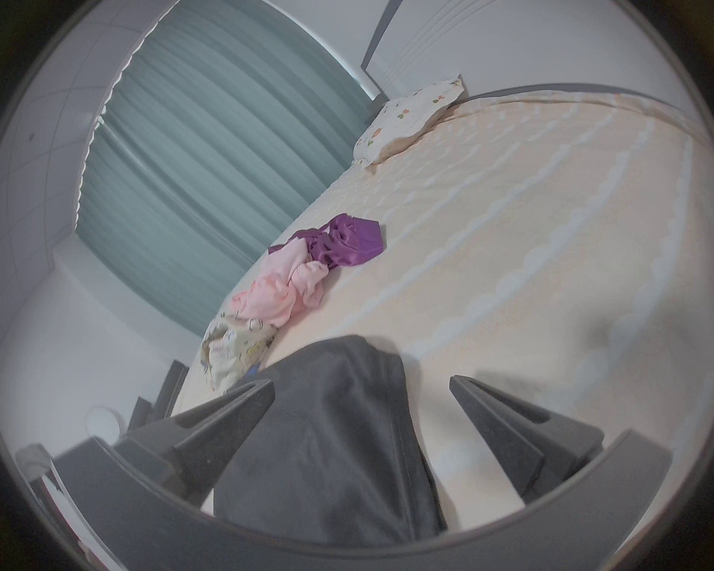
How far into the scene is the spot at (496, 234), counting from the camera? 14.6 cm.
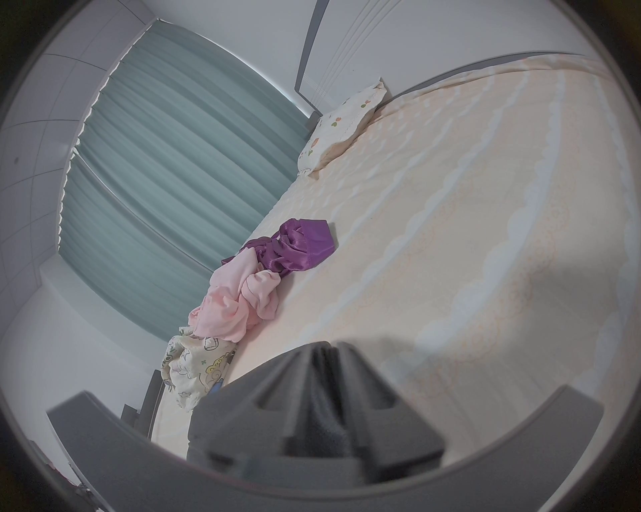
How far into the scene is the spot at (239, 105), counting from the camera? 104.9 cm.
